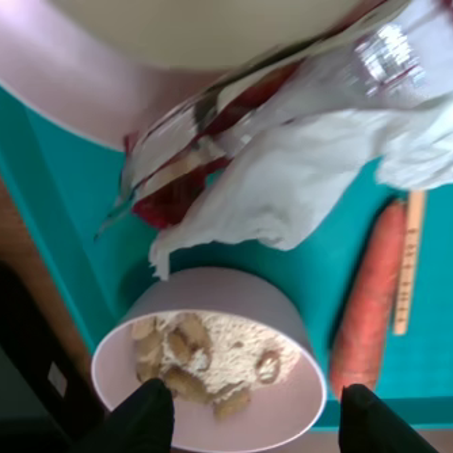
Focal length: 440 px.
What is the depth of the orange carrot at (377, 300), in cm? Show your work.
True size ~ 2.1 cm
Opposite edges: (350, 295), (393, 304)
Size in the image = sqrt((393 - 350)**2 + (304 - 295)**2) = 44 px
Depth = focal length * true size / size in the image = 440 * 2.1 / 44 = 21.0 cm
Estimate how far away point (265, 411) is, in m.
0.263
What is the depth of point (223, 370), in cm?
25.5
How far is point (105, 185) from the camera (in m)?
0.212
